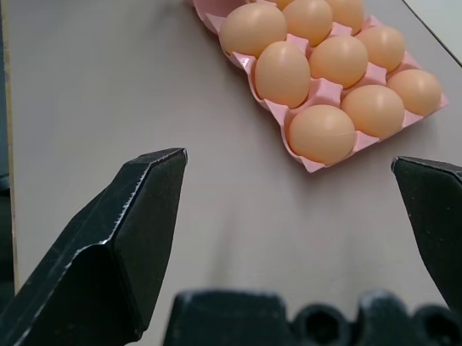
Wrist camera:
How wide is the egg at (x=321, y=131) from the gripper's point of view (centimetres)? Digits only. 4.2
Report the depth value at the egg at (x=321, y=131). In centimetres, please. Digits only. 20.3
